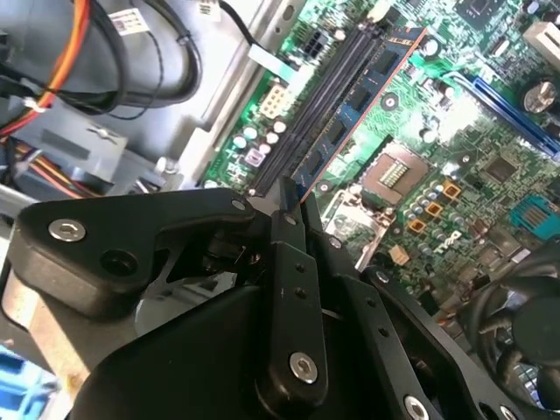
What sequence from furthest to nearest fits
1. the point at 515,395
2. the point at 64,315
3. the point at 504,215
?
1. the point at 504,215
2. the point at 515,395
3. the point at 64,315

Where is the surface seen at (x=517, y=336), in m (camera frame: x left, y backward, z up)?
(-0.154, -0.221, -0.082)

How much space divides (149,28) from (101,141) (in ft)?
0.264

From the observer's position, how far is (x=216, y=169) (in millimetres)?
253

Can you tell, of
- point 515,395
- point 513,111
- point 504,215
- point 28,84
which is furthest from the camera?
point 504,215

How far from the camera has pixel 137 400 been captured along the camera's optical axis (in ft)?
0.169

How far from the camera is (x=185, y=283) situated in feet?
0.336

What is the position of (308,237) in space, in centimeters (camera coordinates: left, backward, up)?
(-1.1, -12.8, -1.0)

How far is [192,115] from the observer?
24.7 cm

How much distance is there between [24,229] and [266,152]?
0.611 feet

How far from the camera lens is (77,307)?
0.065 meters

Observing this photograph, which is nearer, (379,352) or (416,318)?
(379,352)

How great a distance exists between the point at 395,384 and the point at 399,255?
0.754 feet

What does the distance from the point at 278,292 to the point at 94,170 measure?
0.565 feet

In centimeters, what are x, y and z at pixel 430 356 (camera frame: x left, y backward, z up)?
(-4.0, -9.2, -3.9)

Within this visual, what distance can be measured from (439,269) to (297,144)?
17.8 cm

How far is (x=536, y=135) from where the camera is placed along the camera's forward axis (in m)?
0.234

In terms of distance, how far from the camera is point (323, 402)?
5.9cm

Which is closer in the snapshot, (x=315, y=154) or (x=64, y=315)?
(x=64, y=315)

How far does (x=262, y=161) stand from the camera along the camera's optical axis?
243 millimetres

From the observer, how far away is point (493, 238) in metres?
0.288

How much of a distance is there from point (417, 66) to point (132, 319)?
8.77 inches

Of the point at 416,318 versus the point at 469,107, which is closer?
the point at 416,318
